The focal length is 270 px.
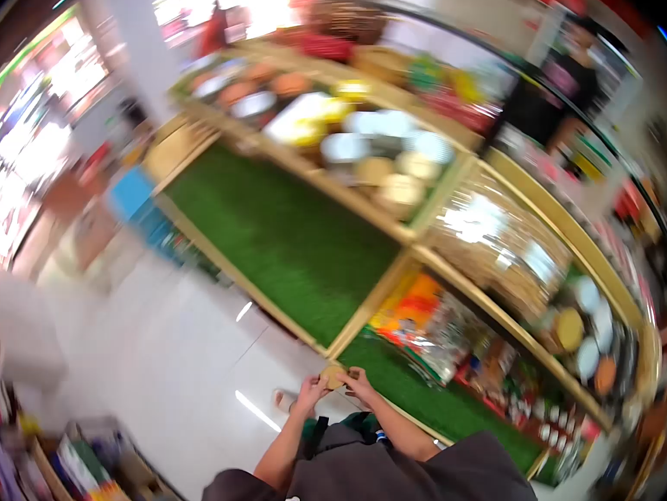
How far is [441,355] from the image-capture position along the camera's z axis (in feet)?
2.631

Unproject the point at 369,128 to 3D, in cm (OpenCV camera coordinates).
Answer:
(8.1, -27.5, 55.2)

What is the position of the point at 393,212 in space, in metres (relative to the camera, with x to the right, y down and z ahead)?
(0.133, -0.085, 0.576)

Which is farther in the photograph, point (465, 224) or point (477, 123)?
point (477, 123)

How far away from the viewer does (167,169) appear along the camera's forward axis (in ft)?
4.074

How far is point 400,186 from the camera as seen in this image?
0.525 metres

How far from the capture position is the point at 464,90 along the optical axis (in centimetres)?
54.1

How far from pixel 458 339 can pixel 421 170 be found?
0.584 m

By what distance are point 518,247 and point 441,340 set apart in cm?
43.8

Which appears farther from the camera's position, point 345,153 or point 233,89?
point 233,89

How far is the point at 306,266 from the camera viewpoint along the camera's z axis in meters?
0.996

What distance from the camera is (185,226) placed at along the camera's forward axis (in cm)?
115.8

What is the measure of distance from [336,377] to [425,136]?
0.680 meters

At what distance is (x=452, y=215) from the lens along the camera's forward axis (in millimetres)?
552

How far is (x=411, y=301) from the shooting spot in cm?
88.8

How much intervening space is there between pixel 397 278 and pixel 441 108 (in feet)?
1.933

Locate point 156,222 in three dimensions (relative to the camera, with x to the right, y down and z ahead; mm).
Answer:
(-964, -167, 1219)

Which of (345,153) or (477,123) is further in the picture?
(477,123)

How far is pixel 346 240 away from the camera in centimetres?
102.6

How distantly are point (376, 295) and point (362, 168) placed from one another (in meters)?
0.506

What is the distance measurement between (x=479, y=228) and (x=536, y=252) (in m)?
0.164
